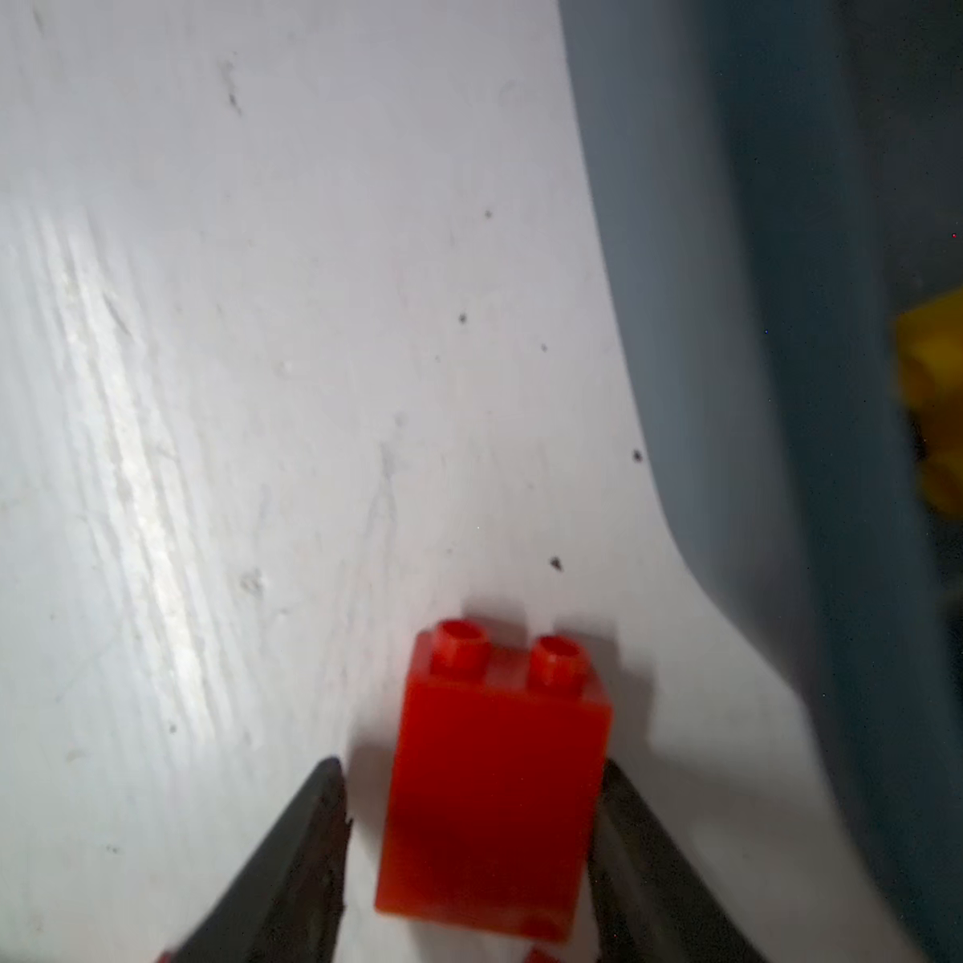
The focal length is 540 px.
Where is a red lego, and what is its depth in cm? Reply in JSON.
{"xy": [508, 713], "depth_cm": 8.1}
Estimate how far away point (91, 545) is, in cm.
9.8
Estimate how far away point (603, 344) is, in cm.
9.2
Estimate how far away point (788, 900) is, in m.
0.103
